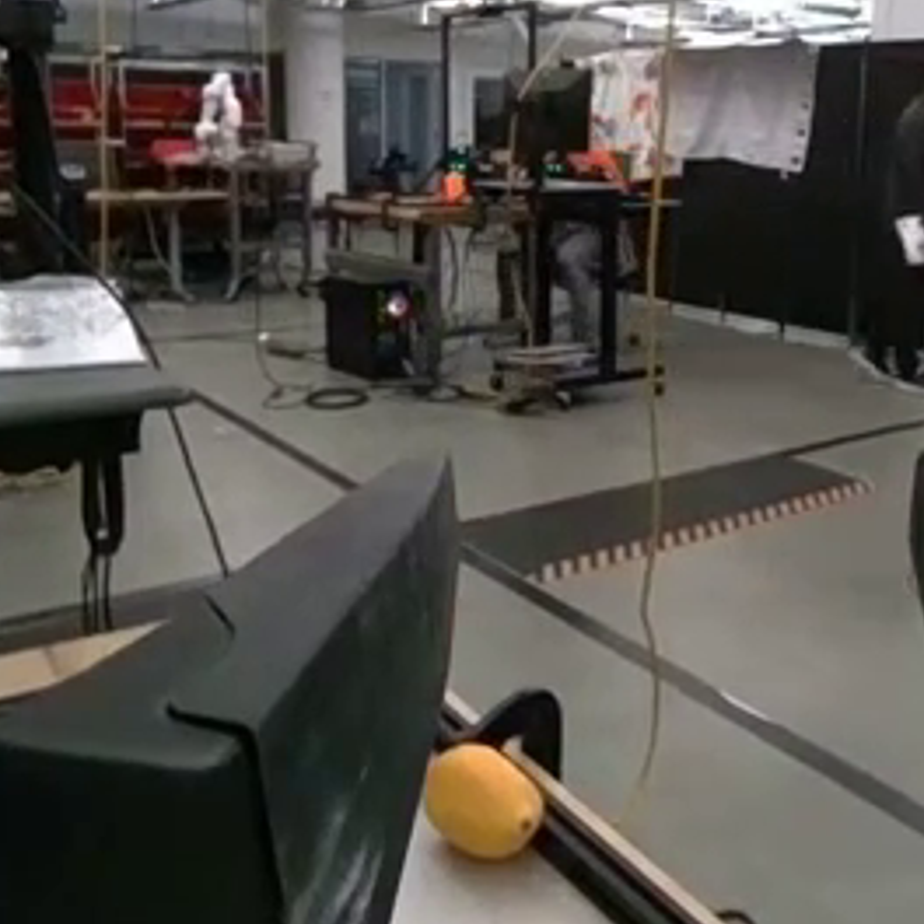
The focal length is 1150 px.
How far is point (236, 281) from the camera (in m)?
5.694
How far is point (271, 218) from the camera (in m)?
5.660
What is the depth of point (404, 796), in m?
0.089
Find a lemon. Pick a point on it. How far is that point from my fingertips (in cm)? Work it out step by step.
Where the fingertips would meet: at (693, 508), depth ≈ 10.9 cm
Lemon: at (484, 799), depth ≈ 58.2 cm
Forward = object depth - fingertip depth = 58.2 - 10.9 = 47.3 cm
Right of the fingertips ≈ -6.0 cm
Down from the fingertips ≈ 23.0 cm
Total distance = sqrt(forward^2 + right^2 + down^2) = sqrt(47.3^2 + (-6.0)^2 + 23.0^2) = 52.9 cm
